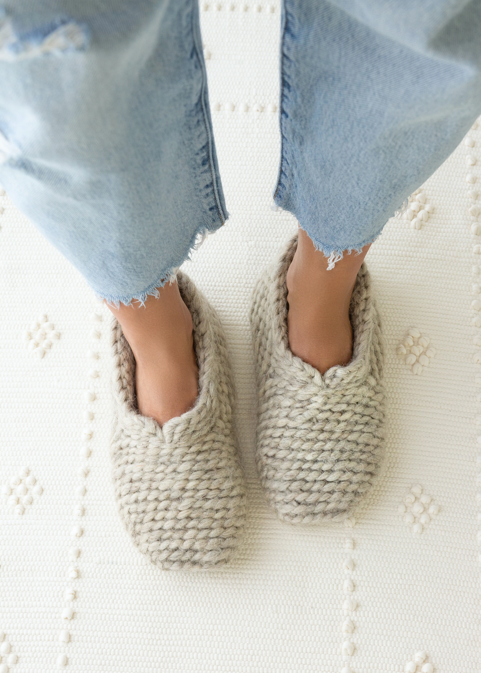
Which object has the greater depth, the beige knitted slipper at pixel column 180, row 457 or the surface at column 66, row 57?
the beige knitted slipper at pixel column 180, row 457
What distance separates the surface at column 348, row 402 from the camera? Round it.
0.59 meters
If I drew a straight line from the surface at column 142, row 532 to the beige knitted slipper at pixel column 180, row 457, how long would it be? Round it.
0.07 meters
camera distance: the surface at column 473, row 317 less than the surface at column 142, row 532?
no
